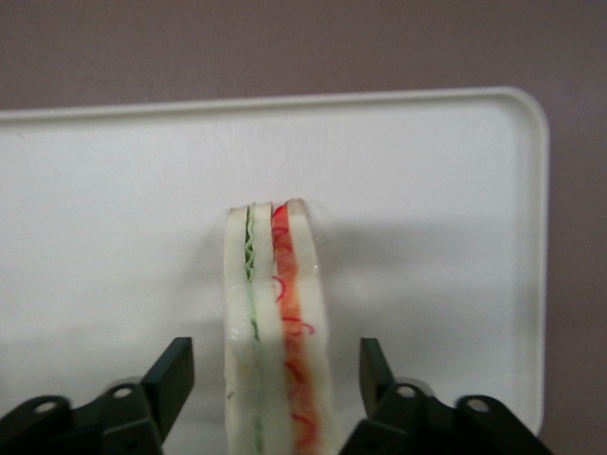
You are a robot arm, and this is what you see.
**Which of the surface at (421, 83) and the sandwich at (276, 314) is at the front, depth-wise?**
The sandwich at (276, 314) is the nearer one.

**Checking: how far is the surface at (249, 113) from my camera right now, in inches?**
About 8.6 in.

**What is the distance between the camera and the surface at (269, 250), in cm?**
I'd estimate 19.3 cm.

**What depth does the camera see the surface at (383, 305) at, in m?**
0.242 m, roughly.

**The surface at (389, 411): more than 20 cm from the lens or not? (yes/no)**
no

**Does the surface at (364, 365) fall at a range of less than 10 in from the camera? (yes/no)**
yes

